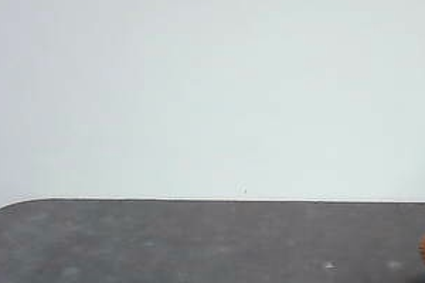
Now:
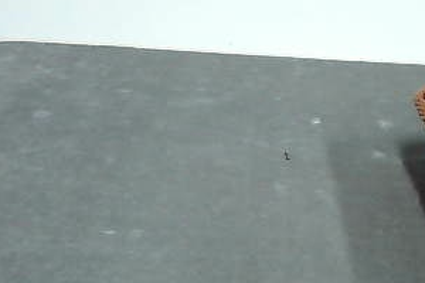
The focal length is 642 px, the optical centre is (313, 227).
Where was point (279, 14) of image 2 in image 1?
[291, 164]
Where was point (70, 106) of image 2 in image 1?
[97, 262]
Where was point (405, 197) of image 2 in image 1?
out of view
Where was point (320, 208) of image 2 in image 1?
out of view
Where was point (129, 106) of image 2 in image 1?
[152, 259]
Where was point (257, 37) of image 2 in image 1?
[270, 185]
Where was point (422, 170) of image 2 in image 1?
out of view
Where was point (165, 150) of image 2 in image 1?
out of view
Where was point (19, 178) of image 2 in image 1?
out of view
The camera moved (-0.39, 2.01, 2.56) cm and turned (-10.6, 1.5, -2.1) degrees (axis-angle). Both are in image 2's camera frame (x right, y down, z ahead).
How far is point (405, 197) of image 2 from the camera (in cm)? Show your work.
In image 1: out of view, so can't triangulate
Depth by eye ≈ 46.7 cm
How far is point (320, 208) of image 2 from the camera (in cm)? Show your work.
In image 1: out of view, so can't triangulate
Depth by eye ≈ 44.2 cm
